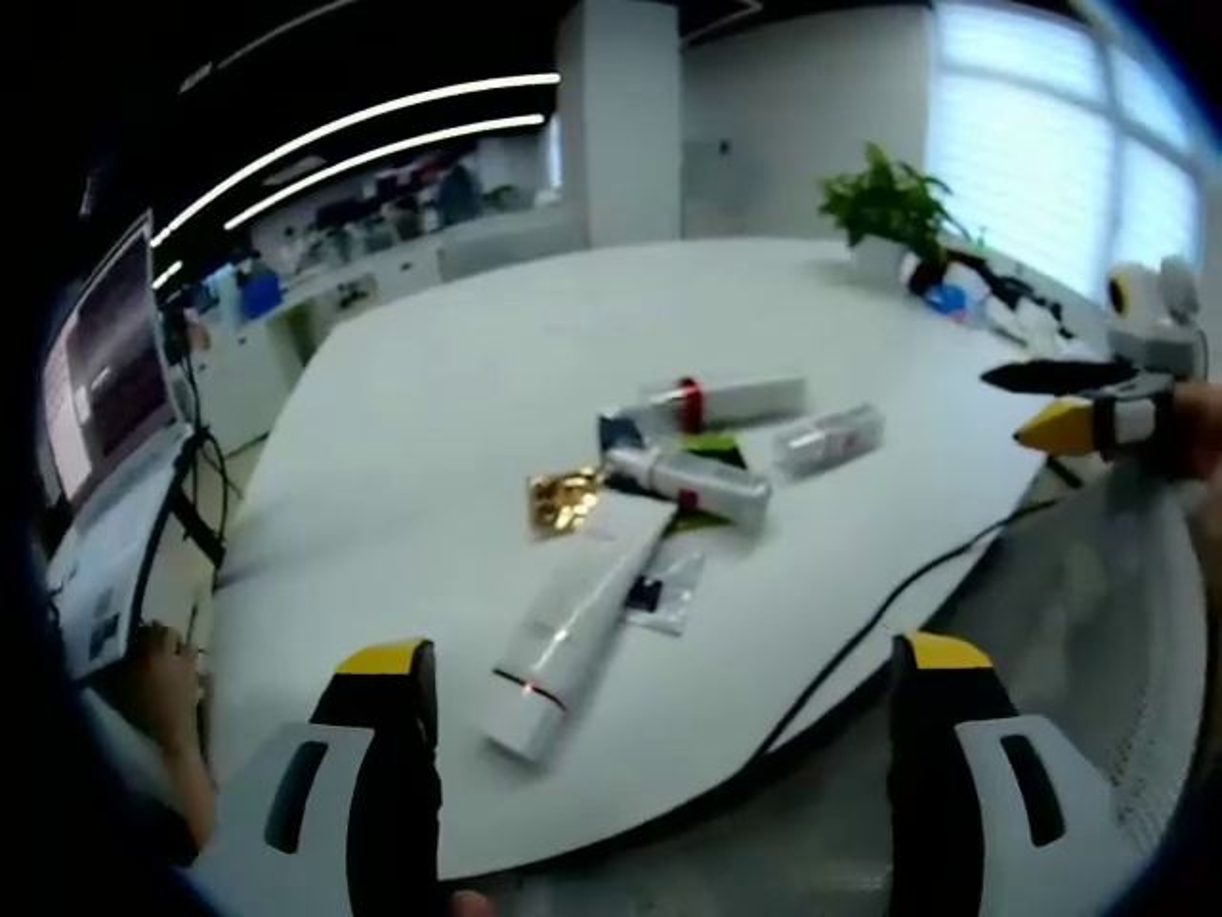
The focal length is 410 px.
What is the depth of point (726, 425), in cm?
37.7
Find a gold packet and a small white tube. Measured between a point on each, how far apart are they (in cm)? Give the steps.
Gold packet: pixel (562, 497), depth: about 30.8 cm
Small white tube: pixel (558, 644), depth: about 19.1 cm
Difference in the image plane: about 7.1 cm
Depth difference = 30.8 - 19.1 = 11.7 cm
Straight-line distance = sqrt(difference in the image plane^2 + depth difference^2) = sqrt(7.1^2 + 11.7^2) = 13.7 cm
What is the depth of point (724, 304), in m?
0.648
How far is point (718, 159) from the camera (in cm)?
252.2
